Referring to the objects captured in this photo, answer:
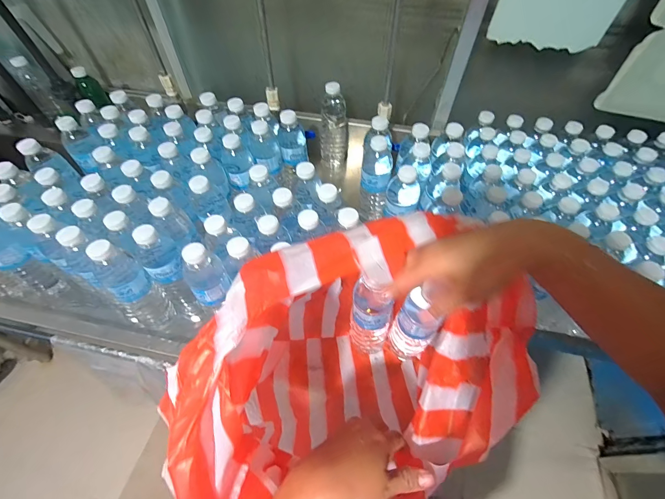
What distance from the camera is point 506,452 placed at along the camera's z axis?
48.04 inches

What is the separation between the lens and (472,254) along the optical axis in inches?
10.02

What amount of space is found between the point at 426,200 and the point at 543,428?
1252 millimetres

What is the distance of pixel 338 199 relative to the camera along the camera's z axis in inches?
19.85

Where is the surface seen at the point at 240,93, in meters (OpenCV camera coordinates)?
(-0.258, -0.441, 0.879)

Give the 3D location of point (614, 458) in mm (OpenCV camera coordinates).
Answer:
(1049, 776, 1158)

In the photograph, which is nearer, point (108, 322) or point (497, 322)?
point (497, 322)

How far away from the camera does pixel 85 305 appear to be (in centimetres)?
62.4

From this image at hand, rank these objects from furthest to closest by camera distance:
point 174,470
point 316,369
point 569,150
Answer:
point 569,150
point 316,369
point 174,470

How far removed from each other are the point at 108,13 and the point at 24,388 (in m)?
1.469

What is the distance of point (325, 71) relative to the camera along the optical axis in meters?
0.786

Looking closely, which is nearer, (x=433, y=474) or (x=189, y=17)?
(x=433, y=474)

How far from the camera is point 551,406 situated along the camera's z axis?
1275mm

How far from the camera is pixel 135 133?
58.2 cm

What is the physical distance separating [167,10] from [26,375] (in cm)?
152.3

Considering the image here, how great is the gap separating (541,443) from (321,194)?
4.621ft

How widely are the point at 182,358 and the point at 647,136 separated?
0.936 m

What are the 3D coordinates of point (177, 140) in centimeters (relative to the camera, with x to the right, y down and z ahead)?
(-30.3, -21.3, 60.8)

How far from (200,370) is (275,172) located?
0.505 metres

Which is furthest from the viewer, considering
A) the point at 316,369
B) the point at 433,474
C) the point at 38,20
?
the point at 38,20

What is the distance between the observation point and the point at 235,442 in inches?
8.30

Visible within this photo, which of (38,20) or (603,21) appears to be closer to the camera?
(603,21)

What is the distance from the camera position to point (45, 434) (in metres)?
1.267
